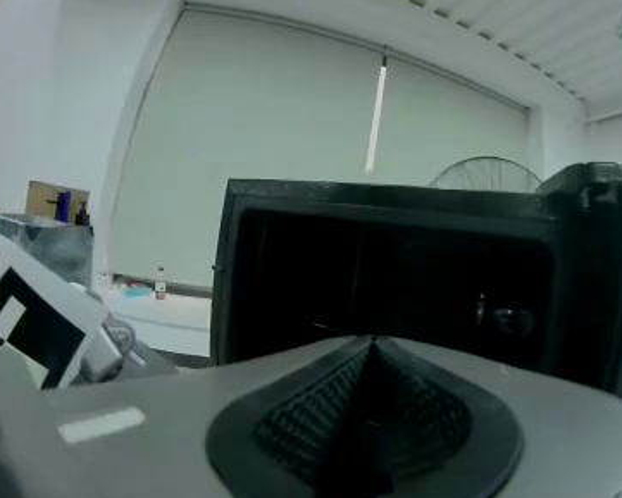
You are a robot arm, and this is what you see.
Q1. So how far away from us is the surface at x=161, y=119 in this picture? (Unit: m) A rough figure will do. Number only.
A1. 1.6

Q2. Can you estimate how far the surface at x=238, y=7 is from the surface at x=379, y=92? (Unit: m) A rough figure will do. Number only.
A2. 1.3

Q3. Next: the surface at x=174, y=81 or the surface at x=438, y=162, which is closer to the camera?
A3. surface at x=174, y=81

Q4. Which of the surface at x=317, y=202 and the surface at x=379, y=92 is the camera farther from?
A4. surface at x=379, y=92

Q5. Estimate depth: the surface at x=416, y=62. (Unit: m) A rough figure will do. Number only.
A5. 1.7

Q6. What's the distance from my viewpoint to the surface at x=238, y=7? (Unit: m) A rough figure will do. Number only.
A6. 1.6

